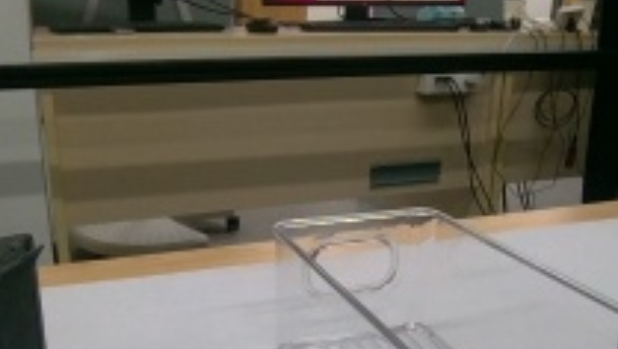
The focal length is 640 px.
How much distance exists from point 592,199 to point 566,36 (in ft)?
1.490

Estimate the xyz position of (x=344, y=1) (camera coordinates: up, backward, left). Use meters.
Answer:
(0.510, -1.955, -0.100)

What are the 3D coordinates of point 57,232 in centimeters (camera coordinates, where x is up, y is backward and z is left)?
(-13.5, -144.9, 58.8)

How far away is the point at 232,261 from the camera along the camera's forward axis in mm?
523

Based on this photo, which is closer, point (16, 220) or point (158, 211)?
point (16, 220)

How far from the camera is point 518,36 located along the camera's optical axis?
177.4 cm

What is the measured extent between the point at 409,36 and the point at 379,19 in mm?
432

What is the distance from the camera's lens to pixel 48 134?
4.590ft

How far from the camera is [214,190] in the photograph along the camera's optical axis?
62.49 inches

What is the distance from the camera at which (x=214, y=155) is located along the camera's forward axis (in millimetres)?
1562

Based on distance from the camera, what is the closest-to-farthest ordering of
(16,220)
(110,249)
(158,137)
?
1. (16,220)
2. (158,137)
3. (110,249)

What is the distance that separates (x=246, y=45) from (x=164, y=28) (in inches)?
12.24

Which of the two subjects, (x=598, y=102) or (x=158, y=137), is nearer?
(x=158, y=137)

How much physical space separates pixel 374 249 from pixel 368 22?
1.684 metres

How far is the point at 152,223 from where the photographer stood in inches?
82.80

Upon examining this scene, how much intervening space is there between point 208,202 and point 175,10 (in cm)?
84.1

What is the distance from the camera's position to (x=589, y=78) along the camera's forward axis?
1919 mm

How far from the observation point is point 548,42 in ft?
5.886

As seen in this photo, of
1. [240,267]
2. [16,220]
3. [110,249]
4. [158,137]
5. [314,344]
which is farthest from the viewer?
[110,249]

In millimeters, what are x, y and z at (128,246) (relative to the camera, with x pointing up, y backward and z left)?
(-225, -1935, 559)

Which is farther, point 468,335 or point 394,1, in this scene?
point 394,1

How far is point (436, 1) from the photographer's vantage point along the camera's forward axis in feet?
6.590

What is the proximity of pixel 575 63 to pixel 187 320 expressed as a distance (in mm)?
1324
